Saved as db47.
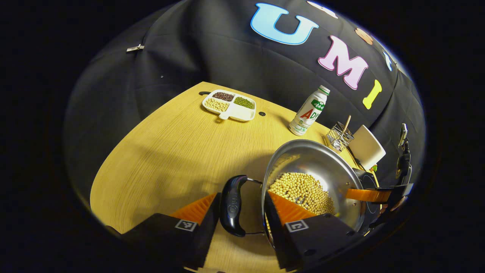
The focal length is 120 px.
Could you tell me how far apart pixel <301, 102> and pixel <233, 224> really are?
66.0cm

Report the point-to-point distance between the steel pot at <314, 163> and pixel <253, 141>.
16.1cm

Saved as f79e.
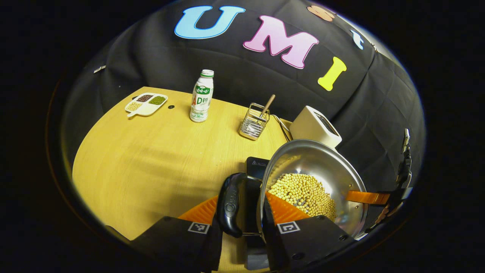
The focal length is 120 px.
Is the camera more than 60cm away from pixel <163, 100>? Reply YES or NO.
NO

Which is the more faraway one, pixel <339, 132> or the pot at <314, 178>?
pixel <339, 132>

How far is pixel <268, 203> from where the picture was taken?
10.4cm

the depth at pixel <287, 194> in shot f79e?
19.2cm

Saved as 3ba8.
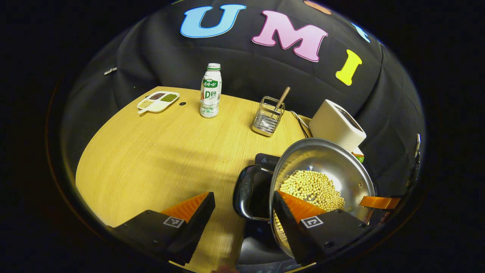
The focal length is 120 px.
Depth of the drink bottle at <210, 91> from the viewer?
32.1cm

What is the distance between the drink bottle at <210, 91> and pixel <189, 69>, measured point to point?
34.2cm

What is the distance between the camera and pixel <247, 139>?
35.6cm

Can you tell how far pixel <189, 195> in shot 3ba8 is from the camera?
19.9cm

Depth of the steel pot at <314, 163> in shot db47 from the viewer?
24.1cm

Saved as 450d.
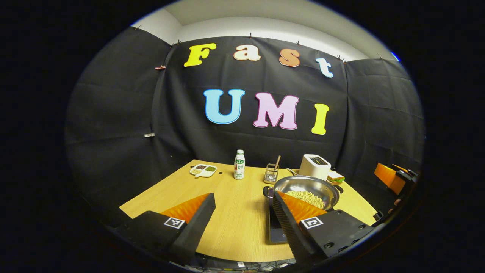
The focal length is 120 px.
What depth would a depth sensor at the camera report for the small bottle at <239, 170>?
69.4cm

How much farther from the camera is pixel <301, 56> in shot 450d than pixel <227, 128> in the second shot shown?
39.7cm

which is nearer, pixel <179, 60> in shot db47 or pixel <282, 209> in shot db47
pixel <282, 209> in shot db47

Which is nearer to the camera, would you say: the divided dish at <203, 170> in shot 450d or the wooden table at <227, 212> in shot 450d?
the wooden table

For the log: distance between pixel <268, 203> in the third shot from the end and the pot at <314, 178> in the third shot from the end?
19.6cm

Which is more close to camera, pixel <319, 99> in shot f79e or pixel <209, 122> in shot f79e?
pixel <209, 122> in shot f79e

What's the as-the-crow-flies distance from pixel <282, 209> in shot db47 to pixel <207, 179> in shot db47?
12.9cm

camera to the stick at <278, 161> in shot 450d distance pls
73.4cm

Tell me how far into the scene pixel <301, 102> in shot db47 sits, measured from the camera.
56.6cm

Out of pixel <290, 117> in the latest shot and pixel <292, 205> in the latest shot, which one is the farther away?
pixel <290, 117> in the latest shot

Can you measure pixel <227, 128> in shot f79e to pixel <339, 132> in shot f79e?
96.5cm

